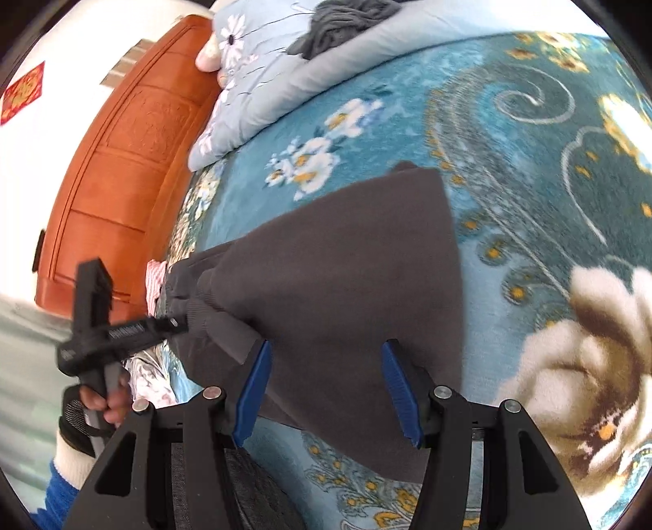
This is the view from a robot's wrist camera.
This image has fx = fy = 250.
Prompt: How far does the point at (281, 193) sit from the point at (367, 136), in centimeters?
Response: 15.2 centimeters

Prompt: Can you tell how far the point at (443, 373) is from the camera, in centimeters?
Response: 11.7 centimeters

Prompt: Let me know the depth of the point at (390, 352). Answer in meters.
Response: 0.102 meters

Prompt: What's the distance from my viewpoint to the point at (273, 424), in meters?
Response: 0.232 meters

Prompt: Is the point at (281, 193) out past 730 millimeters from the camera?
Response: nope

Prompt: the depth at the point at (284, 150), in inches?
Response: 14.6 inches

